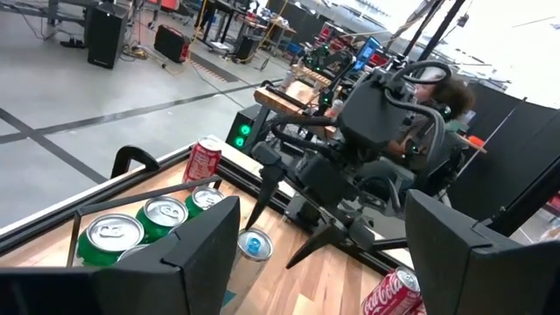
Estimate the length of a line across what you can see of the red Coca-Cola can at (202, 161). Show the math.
Physical size ≈ 6.4 cm
Edges: (189, 158), (216, 166)
Size in pixels = sqrt((216 - 189)^2 + (166 - 158)^2) = 28 px
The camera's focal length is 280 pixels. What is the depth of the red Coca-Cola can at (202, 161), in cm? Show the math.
Depth = focal length * physical size / size in pixels = 280 * 6.4 / 28 = 64.0 cm
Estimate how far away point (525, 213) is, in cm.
57.4
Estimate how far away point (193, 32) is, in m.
5.165
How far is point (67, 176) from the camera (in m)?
1.667
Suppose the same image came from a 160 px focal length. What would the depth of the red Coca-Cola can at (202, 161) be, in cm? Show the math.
Depth = focal length * physical size / size in pixels = 160 * 6.4 / 28 = 36.6 cm
